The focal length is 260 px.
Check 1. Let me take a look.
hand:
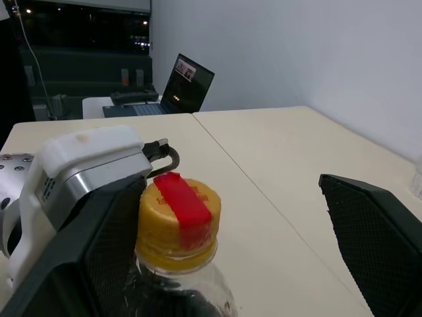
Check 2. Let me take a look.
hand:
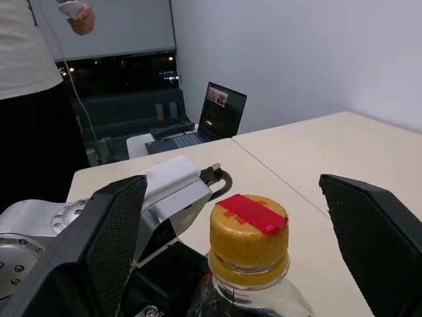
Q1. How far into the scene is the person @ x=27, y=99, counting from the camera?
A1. around 74.6cm

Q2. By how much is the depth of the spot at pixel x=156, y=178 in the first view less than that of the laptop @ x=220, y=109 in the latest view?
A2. 83.5cm

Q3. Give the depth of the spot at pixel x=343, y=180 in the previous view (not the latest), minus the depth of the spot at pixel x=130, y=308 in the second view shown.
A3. -4.6cm

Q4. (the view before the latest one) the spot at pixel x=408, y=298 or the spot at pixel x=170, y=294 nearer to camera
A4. the spot at pixel x=408, y=298

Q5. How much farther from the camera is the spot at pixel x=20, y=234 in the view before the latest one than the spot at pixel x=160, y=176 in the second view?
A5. 2.4cm

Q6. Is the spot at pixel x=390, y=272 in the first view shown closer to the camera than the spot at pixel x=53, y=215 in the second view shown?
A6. yep

